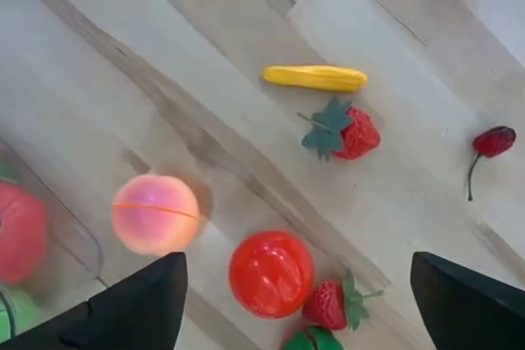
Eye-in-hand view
### From the viewpoint of someone facing the lens, which side is the red tomato seen at <271, 272> on when compared to the cherry seen at <493, 142>, right or left? Answer in JSON.
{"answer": "right"}

### Is the left half of the image free of the cherry seen at <493, 142>? Answer in JSON.
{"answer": "yes"}

### If y coordinates were measured upward from the bottom edge of the photo, which of the cherry seen at <493, 142> or the red tomato seen at <271, 272> would have the larger y? Answer in JSON.
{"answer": "the cherry"}

